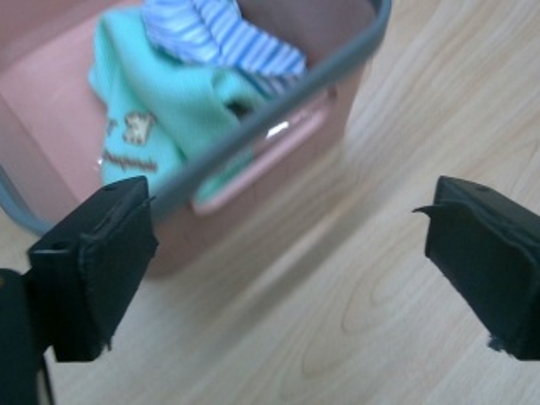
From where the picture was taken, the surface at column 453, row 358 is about 19.7 centimeters away.
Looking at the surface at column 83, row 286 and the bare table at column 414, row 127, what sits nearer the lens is the surface at column 83, row 286.
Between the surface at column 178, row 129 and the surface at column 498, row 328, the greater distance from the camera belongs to the surface at column 178, row 129.
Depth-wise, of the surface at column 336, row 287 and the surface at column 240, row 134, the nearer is the surface at column 240, row 134.
